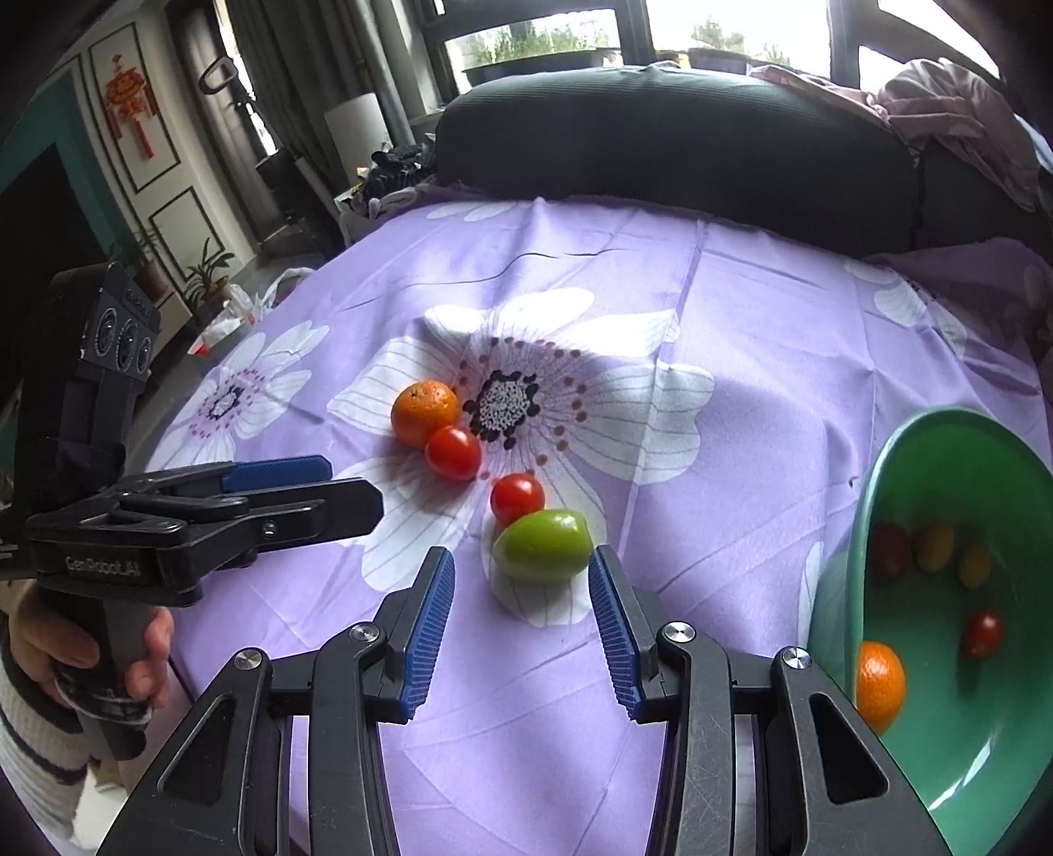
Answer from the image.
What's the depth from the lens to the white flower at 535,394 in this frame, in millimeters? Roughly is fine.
235mm.
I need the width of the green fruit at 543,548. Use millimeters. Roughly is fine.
44mm.
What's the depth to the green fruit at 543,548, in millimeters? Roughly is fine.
166mm.
